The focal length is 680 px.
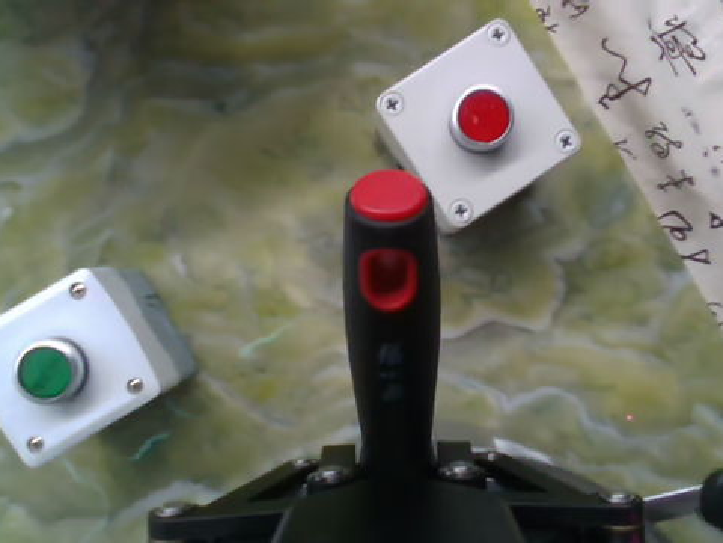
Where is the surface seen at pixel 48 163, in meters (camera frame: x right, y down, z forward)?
(-0.176, -0.061, 0.400)

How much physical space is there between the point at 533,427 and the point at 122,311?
0.236m

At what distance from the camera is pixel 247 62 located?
0.398 metres

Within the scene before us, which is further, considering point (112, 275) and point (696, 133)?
point (696, 133)

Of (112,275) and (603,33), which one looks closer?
(112,275)

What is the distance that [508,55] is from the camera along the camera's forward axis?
1.041 feet

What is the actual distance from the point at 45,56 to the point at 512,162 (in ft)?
0.894

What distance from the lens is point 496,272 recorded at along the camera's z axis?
0.398 m

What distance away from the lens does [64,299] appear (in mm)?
329

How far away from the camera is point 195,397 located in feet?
1.313

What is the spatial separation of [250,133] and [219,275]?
84mm

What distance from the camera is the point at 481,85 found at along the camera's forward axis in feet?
1.000

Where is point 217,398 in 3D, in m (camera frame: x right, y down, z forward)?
(-0.083, 0.073, 0.400)

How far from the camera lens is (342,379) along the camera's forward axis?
400 mm

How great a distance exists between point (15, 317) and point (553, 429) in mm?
291

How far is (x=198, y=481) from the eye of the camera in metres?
0.400

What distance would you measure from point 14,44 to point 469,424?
33.9 cm

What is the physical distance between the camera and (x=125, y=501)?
1.314 ft

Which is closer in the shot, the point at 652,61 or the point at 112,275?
the point at 112,275

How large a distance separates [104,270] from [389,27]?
20.8 cm

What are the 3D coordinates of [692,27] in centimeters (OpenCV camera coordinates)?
(19.8, -14.5, 39.5)
